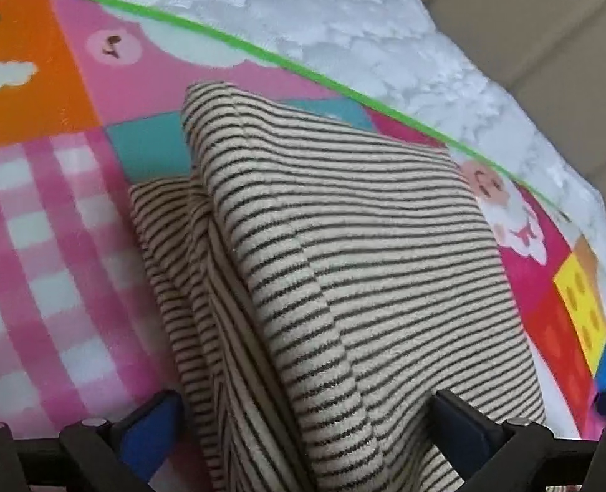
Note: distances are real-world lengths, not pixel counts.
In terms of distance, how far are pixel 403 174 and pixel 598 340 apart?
33.9cm

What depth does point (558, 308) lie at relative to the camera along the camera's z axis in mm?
338

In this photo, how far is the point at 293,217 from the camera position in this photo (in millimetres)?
121

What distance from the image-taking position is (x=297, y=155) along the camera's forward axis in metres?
0.136

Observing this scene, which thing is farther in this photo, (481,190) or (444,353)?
(481,190)

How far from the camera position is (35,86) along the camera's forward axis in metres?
0.182

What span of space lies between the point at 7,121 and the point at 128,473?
163 mm

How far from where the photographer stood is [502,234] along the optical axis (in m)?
0.341

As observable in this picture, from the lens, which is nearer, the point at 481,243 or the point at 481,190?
the point at 481,243

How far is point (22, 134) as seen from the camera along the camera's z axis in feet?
0.550

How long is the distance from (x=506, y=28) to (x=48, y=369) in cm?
70.8

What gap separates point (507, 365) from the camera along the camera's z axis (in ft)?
0.538

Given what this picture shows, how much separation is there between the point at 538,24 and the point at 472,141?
31.8cm

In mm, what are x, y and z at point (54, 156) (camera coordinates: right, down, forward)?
(-102, -39, 172)

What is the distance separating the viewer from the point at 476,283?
170mm

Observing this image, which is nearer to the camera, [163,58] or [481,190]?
[163,58]

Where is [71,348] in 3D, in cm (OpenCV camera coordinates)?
(-7.8, 3.3, 14.2)
